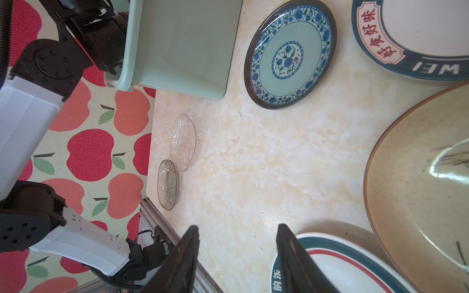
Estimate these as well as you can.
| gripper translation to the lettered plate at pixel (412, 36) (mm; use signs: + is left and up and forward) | [-178, +101, +126] |
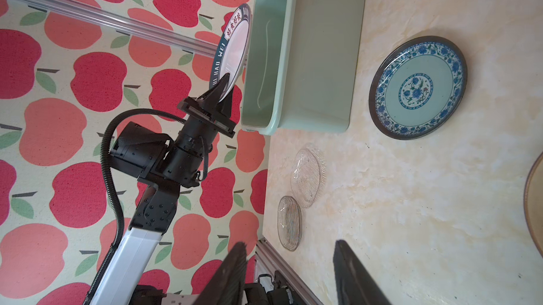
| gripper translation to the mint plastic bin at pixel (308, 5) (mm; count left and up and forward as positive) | [-40, +125, +361] |
